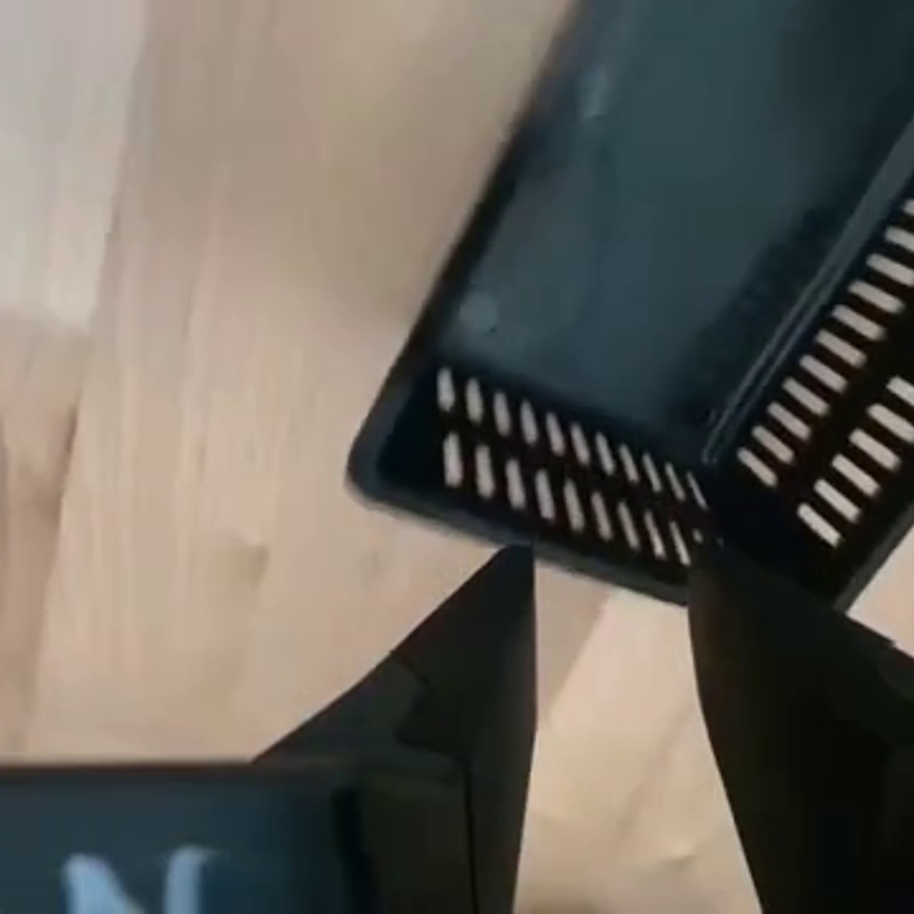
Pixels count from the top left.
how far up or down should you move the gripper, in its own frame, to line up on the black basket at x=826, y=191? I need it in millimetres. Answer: up: 47mm
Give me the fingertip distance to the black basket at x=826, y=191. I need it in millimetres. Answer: roughly 127mm
